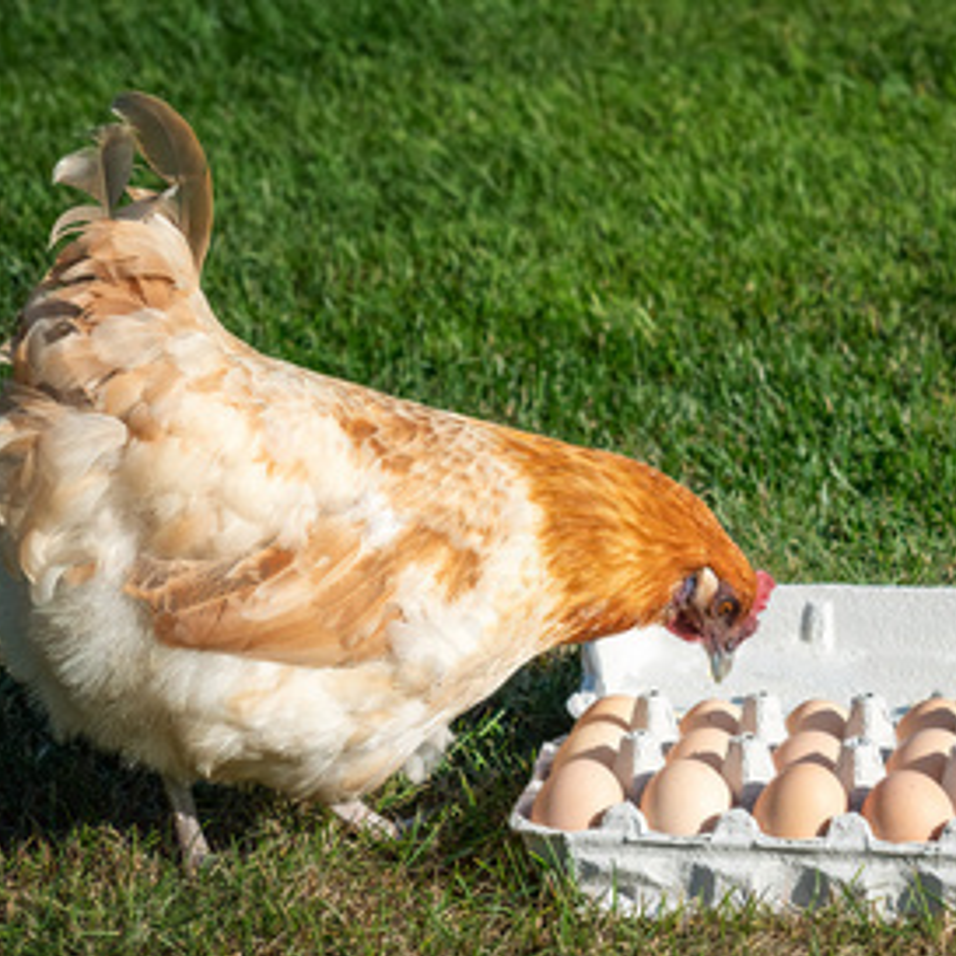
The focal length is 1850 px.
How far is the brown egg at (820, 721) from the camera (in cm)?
410.2
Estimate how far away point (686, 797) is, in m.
3.566
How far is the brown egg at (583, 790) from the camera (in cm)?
359.0
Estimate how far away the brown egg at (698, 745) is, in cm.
387.3
